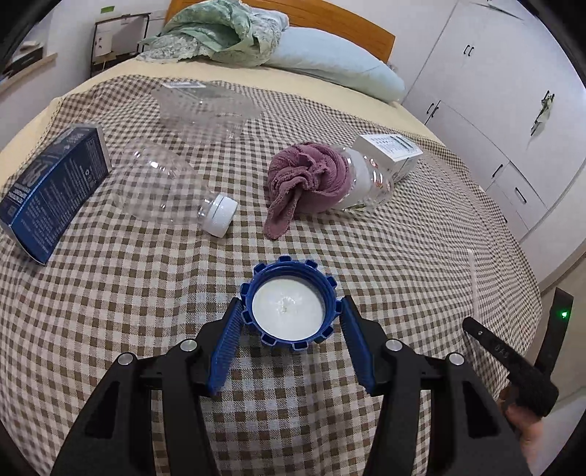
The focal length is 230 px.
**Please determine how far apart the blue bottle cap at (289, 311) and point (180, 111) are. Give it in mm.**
239 mm

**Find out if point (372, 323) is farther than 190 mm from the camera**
nope

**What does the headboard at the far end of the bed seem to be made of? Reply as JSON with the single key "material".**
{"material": "wood"}

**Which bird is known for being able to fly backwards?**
The hummingbird

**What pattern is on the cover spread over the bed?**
A small check pattern

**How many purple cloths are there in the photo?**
Just one

